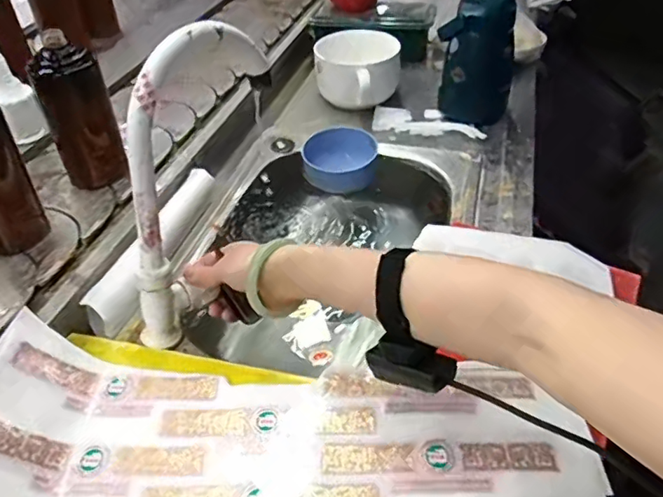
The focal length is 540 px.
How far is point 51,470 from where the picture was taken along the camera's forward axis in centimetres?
44.6

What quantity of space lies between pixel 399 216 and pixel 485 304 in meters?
0.44

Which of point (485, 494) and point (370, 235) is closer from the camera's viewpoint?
point (485, 494)

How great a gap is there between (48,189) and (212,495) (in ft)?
1.62

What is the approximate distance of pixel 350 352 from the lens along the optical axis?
1.912ft

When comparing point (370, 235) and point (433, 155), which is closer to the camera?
point (370, 235)

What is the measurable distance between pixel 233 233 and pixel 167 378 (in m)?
0.24

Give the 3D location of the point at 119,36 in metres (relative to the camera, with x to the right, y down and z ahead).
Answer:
(-0.439, -0.439, 1.121)

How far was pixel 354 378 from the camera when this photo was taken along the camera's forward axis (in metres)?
0.51

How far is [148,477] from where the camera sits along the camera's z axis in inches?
17.63

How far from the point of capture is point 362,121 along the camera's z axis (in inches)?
36.90

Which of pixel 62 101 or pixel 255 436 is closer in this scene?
pixel 255 436

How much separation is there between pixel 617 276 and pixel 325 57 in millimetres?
570

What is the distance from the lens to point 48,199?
70.6 cm

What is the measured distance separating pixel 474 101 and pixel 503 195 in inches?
8.63

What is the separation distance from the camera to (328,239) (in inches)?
27.37

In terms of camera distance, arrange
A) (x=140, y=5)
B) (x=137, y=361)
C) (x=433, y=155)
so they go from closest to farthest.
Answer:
(x=137, y=361), (x=433, y=155), (x=140, y=5)

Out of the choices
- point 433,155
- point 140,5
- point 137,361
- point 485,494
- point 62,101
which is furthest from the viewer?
point 140,5

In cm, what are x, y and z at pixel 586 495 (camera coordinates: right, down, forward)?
(19.8, 19.2, 42.0)

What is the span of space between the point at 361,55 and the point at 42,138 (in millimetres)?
525

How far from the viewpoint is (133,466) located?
455mm

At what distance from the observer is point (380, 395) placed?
0.49 meters

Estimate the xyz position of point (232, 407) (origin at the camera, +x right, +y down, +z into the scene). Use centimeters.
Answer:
(-9.0, 14.4, 48.9)
